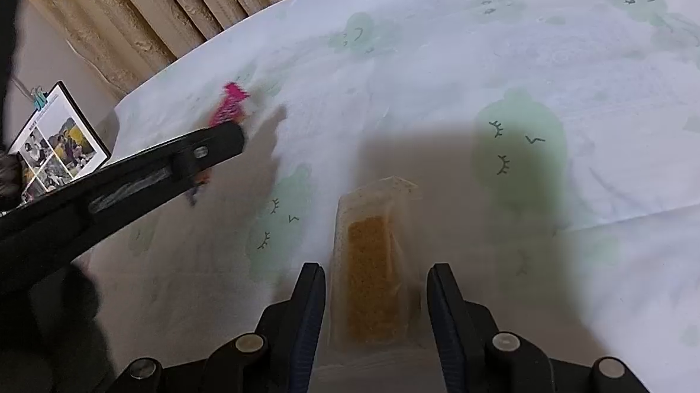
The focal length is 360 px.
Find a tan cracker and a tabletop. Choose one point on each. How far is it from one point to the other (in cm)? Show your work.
Tan cracker: pixel (373, 271), depth ≈ 12.1 cm
Tabletop: pixel (612, 111), depth ≈ 13.9 cm
Offset in the image plane ≈ 12.7 cm
Depth offset = 13.9 - 12.1 = 1.8 cm
Distance = sqrt(offset in the image plane^2 + depth offset^2) = sqrt(12.7^2 + 1.8^2) = 12.8 cm
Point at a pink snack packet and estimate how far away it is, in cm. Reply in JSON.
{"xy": [231, 103], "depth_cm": 18.9}
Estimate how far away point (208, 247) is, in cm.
19.9
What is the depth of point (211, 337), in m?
0.156
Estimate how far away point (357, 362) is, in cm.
11.6
